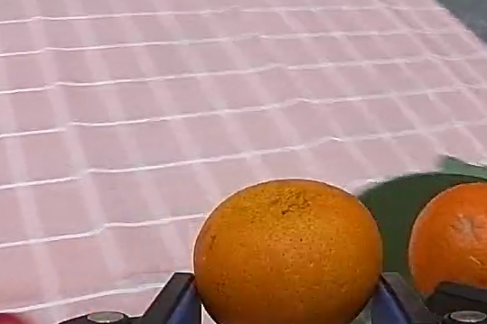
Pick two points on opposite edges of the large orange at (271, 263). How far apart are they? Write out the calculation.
Actual size ≈ 4.1 cm
Endpoints: (193, 263), (380, 263)
Size in the image = 380 - 193 = 187 px
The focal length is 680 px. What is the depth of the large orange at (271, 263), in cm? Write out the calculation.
Depth = focal length · actual size / size in the image = 680 · 4.1 / 187 = 14.9 cm
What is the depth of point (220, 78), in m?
0.52
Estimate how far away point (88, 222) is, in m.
0.38
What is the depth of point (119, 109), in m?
0.46
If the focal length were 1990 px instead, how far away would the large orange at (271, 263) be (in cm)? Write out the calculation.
Depth = focal length · actual size / size in the image = 1990 · 4.1 / 187 = 43.6 cm
